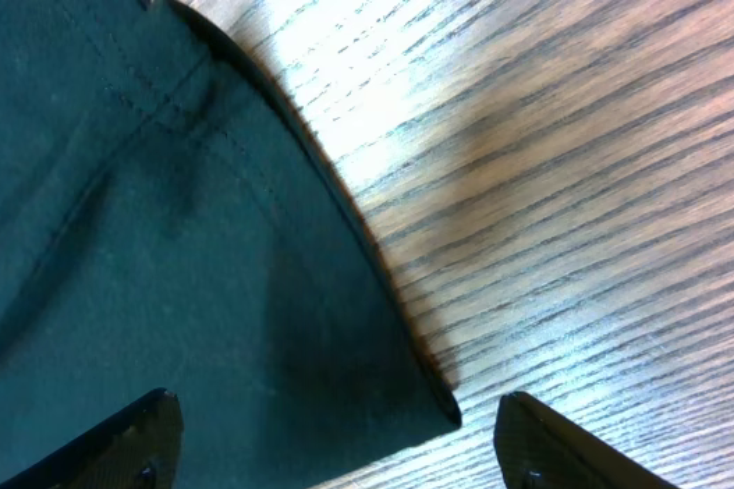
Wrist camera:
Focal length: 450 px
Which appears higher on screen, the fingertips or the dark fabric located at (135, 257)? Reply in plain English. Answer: The dark fabric located at (135, 257) is higher in the shot.
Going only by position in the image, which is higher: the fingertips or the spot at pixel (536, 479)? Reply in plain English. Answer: In the image, the fingertips appear higher than the spot at pixel (536, 479).
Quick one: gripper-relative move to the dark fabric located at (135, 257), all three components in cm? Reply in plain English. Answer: I'd say 6.6 centimeters to the left, 0.8 centimeters up and 6.0 centimeters forward.
